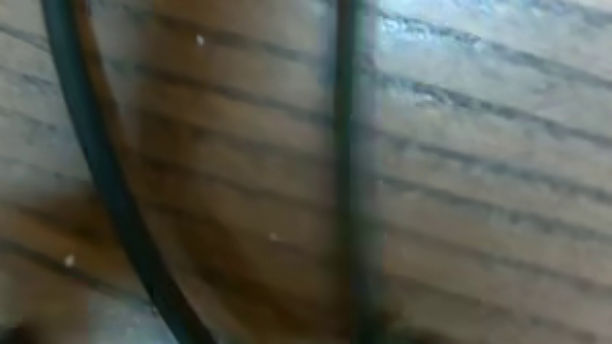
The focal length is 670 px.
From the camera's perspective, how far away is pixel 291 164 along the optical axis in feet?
0.302

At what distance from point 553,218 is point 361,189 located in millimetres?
28

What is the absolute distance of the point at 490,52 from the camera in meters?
0.091

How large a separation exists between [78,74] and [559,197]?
2.69 inches

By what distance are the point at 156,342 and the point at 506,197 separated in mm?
54

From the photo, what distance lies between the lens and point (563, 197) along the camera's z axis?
98 mm

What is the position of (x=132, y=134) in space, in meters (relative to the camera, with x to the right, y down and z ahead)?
(-0.024, -0.005, 0.088)

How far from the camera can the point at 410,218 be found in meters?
0.096

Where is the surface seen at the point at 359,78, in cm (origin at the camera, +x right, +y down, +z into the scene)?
(0.7, -1.3, 9.0)

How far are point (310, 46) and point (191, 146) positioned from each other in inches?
0.82

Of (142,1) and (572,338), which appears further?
(572,338)

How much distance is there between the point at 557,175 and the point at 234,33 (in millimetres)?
49

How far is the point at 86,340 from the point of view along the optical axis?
9.6 centimetres

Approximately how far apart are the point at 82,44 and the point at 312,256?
1.70 inches

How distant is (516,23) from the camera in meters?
0.091

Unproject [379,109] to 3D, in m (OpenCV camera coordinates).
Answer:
(0.010, -0.009, 0.092)

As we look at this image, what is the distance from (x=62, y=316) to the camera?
0.094m

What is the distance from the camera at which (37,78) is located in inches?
3.35

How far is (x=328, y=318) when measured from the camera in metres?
0.099
